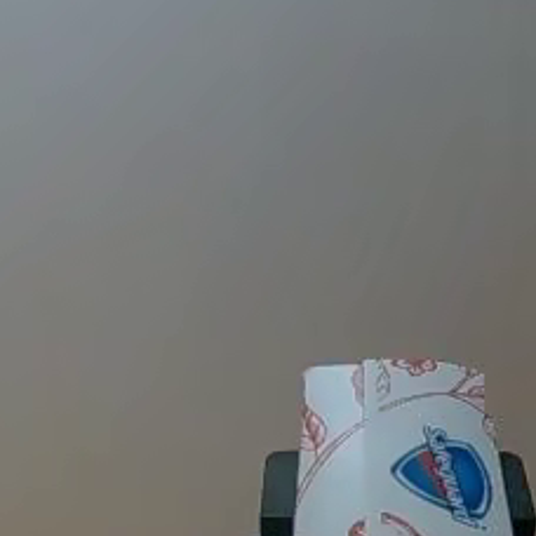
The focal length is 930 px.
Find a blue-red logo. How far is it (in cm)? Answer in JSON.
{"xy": [440, 471], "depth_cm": 15.3}
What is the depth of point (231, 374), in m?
0.465
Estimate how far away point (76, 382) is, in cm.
47.4
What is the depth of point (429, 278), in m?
0.448
